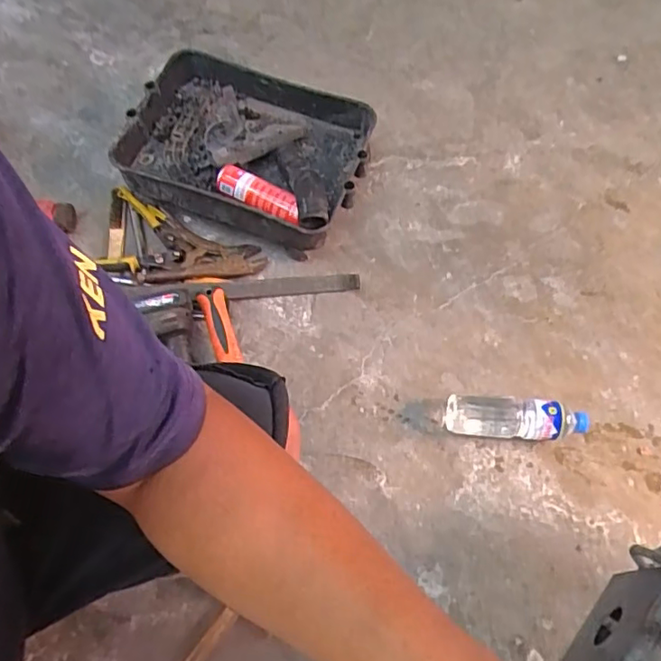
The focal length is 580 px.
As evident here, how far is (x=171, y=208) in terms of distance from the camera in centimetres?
100.8

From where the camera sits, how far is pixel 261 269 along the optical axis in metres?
0.987

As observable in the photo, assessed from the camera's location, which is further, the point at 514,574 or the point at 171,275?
the point at 171,275

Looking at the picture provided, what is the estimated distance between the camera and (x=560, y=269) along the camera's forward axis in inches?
41.13

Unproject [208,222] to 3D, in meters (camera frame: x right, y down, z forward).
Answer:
(-0.212, -0.187, 1.007)

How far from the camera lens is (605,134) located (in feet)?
3.775

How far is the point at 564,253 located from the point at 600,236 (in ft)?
0.251

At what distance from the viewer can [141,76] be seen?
1.140 meters

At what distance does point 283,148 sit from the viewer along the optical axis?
1001mm

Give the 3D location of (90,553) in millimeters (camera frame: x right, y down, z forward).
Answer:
(-191, 178, 462)

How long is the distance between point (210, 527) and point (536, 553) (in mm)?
658

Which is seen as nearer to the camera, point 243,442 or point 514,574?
point 243,442

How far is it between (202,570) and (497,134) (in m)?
1.072

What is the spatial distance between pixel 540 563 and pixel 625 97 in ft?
3.150

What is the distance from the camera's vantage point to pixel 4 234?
9.37 inches

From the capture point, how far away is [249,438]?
36.1cm

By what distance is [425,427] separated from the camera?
90.6cm

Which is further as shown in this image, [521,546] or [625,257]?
[625,257]

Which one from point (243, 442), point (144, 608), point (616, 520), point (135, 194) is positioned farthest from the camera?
point (135, 194)

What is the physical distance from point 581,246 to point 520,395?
1.080 ft

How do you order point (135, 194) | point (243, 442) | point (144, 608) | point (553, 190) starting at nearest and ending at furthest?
1. point (243, 442)
2. point (144, 608)
3. point (135, 194)
4. point (553, 190)

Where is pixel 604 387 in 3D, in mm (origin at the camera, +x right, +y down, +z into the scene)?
(446, 93, 944)

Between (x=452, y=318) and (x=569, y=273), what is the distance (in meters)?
0.250
